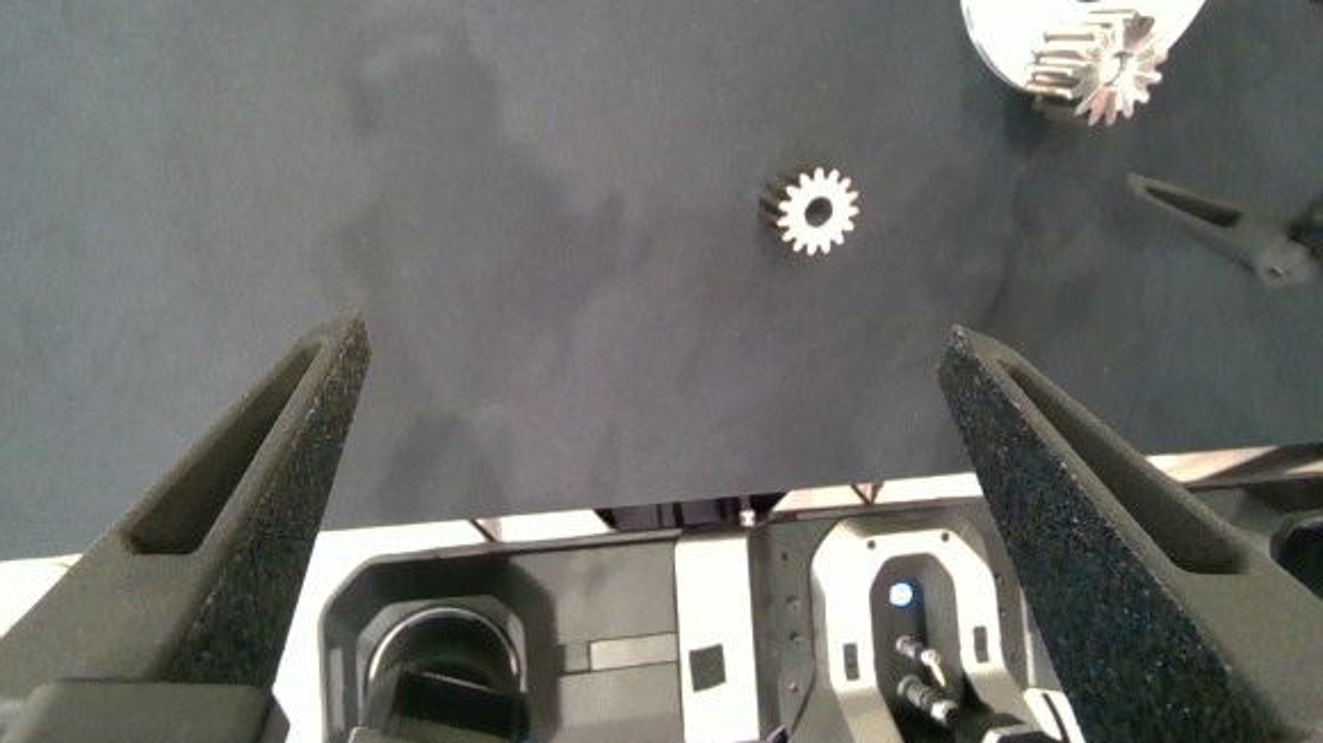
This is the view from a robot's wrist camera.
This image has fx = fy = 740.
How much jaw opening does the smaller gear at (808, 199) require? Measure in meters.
0.044
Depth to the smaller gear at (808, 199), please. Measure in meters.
0.356
